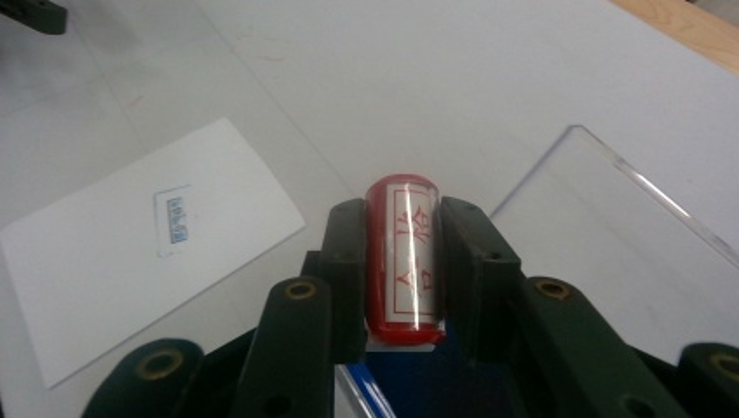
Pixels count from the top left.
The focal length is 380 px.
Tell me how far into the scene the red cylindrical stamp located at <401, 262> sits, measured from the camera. 88 mm
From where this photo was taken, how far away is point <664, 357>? 190 mm
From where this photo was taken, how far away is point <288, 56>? 294 mm
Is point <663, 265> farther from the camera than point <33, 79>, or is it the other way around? point <33, 79>
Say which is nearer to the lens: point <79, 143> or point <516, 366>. point <516, 366>
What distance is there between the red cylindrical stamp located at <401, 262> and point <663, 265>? 205 mm
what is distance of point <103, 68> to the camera 285 mm
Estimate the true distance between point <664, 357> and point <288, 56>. 306 mm
